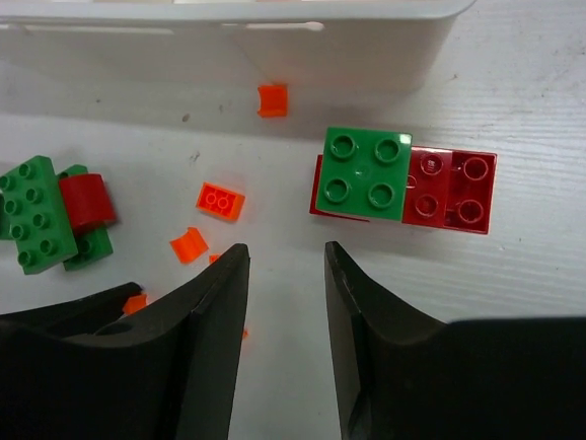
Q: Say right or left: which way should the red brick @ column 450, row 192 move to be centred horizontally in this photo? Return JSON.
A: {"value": "left"}
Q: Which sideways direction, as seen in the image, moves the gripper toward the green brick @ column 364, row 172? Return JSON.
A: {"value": "right"}
